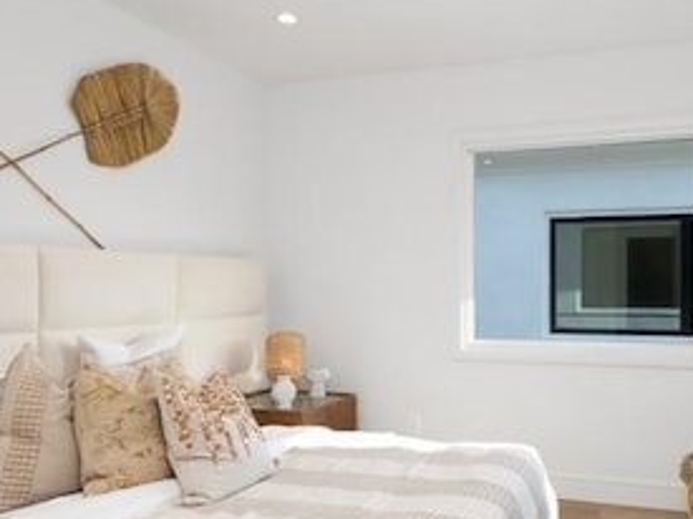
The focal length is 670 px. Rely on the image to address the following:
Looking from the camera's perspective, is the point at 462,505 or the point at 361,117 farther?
the point at 361,117

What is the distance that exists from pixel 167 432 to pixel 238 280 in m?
1.72

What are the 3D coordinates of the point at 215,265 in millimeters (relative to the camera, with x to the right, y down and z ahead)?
(-692, 56, 3876)

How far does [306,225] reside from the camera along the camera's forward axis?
4.58 m

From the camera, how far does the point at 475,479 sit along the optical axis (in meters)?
2.22

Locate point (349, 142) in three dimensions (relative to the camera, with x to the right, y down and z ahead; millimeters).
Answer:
(55, -741, 4483)

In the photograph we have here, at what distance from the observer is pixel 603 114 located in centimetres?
378

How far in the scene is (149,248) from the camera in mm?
3658

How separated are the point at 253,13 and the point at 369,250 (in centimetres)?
155

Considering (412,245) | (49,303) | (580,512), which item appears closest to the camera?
(49,303)

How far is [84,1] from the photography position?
133 inches

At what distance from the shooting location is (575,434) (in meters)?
3.75

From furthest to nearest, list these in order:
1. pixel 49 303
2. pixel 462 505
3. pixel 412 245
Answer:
pixel 412 245, pixel 49 303, pixel 462 505

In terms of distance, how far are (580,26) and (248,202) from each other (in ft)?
7.44

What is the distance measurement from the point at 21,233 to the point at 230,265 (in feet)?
3.95

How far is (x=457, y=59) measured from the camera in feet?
13.3

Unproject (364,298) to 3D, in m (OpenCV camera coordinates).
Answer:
(0.15, 0.27, 4.38)

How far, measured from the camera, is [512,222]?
14.0 ft

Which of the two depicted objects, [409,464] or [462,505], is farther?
[409,464]

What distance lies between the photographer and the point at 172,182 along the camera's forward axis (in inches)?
151

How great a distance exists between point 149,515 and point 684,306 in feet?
9.99

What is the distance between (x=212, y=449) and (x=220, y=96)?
8.29ft

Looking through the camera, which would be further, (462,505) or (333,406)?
(333,406)
